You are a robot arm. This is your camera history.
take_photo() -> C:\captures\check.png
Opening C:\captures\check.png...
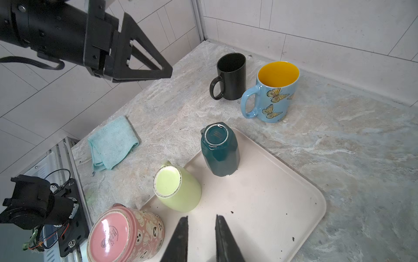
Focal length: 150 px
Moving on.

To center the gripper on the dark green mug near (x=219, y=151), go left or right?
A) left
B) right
B
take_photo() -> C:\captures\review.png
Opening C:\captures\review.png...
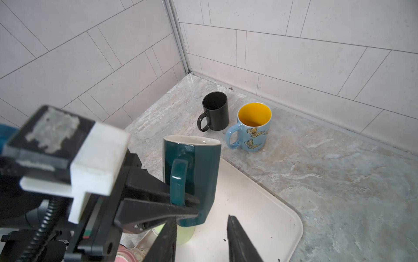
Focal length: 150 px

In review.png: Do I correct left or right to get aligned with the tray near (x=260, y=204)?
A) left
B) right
B
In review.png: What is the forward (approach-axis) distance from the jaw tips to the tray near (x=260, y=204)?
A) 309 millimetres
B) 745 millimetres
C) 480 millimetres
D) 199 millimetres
D
